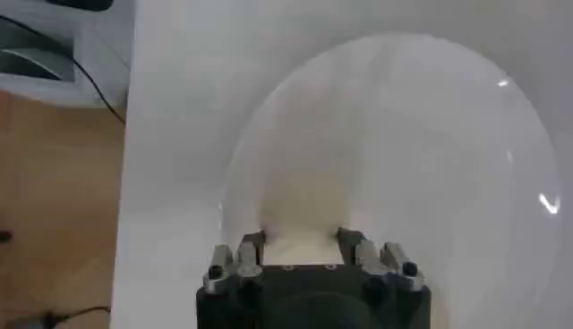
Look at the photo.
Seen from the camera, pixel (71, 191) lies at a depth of 85.4cm.
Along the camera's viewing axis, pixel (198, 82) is 23.7cm out.
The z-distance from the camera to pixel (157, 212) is 24.0cm.
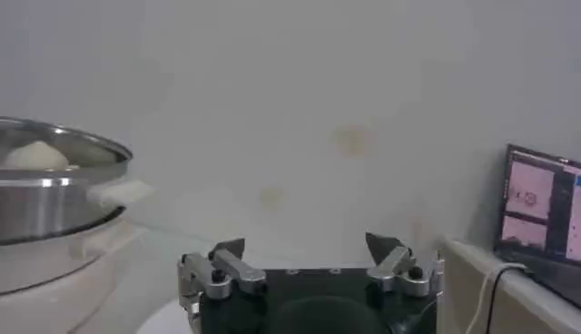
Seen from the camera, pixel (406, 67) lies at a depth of 68.7cm.
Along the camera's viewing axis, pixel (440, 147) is 71.5cm out.
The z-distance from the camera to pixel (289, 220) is 72.7cm.
